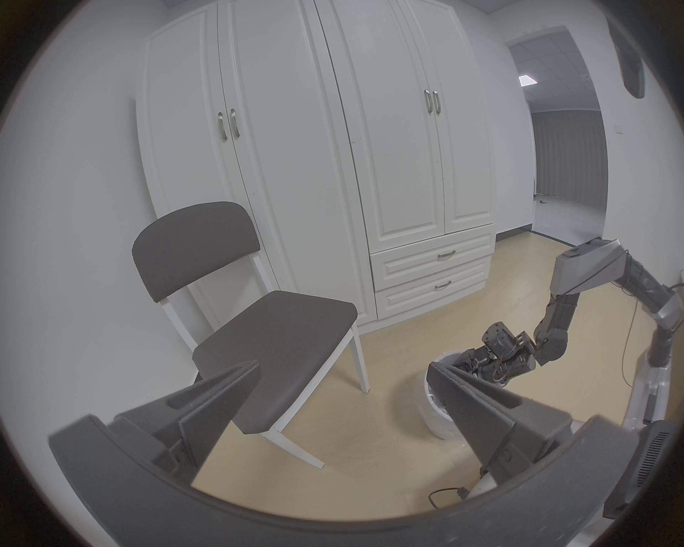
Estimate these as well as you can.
[request] Tell me the distance between the camera and the spot at (300, 335). Roughly is fine.
[reply] Roughly 420 mm.
[request] The spot at (319, 356) — depth? Roughly is fine.
[reply] Roughly 360 mm.
[request] How far is the spot at (300, 335) away from the spot at (413, 148)? Roughly is fine.
[reply] Roughly 783 mm.
[request] Depth estimate for the spot at (481, 322), please. Roughly is fine.
[reply] Roughly 820 mm.
